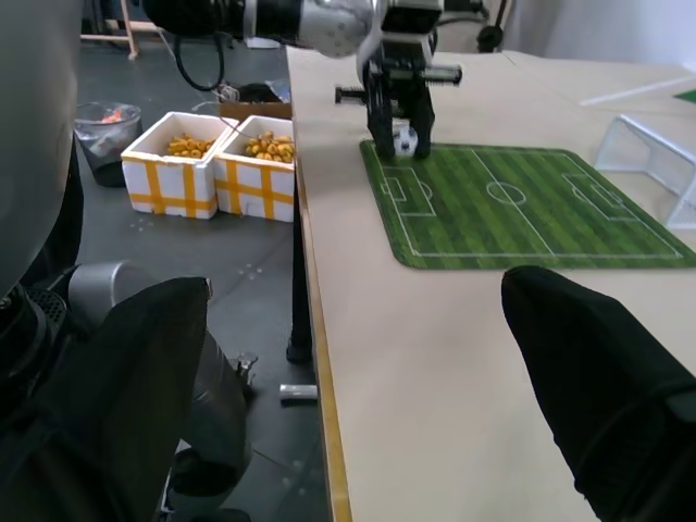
From the camera, how far is the surface at (219, 161)? Answer: Approx. 145.6 cm
Please report the distance between the lens and the surface at (149, 326). Answer: Approx. 7.3 cm
What's the depth to the surface at (106, 295)? Answer: Approx. 35.8 cm
